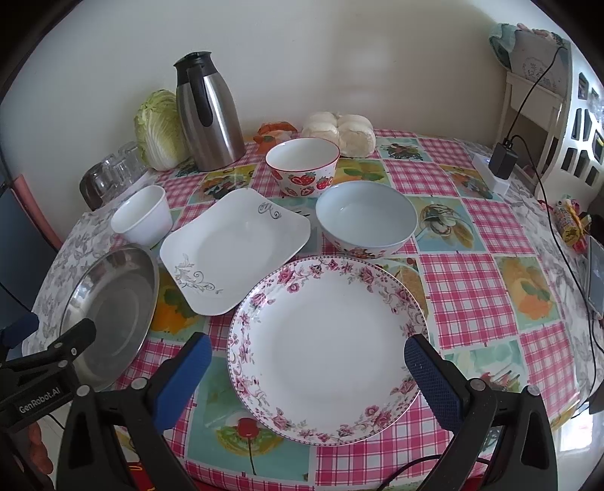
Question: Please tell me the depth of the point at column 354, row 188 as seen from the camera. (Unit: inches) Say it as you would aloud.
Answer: Eleven inches.

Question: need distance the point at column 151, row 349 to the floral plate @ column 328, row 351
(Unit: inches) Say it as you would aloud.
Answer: Eight inches.

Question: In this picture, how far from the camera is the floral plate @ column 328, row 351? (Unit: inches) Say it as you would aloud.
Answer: Eight inches.

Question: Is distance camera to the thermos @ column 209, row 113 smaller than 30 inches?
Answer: Yes.

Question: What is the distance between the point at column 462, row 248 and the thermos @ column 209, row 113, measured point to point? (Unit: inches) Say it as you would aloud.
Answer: Eighteen inches.

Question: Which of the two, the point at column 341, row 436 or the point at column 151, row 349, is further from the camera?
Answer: The point at column 151, row 349.

